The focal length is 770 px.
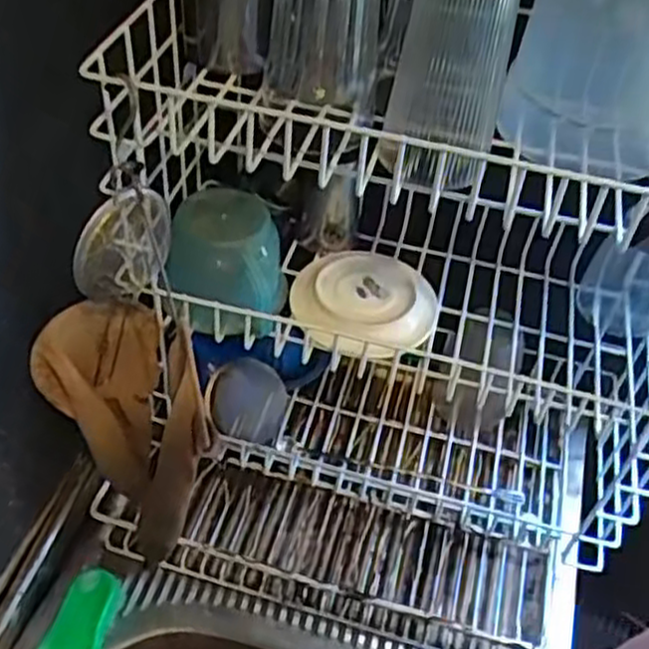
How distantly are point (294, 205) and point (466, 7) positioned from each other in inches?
11.02

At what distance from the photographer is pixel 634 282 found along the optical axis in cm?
74.9

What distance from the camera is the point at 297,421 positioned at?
0.88m

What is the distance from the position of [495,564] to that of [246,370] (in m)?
0.32

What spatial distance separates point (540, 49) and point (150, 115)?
1.109ft

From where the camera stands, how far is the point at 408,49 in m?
0.55

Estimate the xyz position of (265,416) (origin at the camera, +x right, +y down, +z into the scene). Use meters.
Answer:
(-0.064, 0.098, 0.828)

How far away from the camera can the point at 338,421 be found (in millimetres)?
852

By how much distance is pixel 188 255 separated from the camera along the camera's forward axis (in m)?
0.62

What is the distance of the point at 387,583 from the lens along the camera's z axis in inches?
29.54

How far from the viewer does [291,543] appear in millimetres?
770

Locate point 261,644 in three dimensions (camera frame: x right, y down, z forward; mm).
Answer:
(-59, 296, 722)

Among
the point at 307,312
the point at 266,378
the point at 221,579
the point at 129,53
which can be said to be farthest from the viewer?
the point at 266,378

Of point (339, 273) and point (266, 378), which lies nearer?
point (339, 273)

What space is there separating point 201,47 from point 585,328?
426 millimetres

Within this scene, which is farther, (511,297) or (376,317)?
(511,297)

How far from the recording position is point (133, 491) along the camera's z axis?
74.2cm

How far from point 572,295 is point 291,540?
0.37 meters

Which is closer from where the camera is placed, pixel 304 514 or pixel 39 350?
pixel 39 350

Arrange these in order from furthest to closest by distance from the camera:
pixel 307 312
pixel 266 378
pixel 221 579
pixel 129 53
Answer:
pixel 266 378 → pixel 221 579 → pixel 307 312 → pixel 129 53

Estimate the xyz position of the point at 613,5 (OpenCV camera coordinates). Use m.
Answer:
(0.234, -0.258, 0.619)

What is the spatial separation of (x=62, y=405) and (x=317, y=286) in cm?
24.3

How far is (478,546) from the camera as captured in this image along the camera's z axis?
30.84 inches
